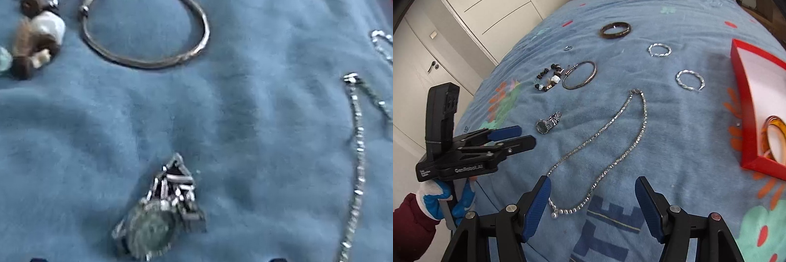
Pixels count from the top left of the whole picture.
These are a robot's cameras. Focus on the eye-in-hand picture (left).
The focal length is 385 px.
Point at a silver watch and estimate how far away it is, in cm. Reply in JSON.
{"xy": [157, 209], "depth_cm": 14.2}
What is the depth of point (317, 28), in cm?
22.1
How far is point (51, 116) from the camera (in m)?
0.149
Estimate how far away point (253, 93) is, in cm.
18.1
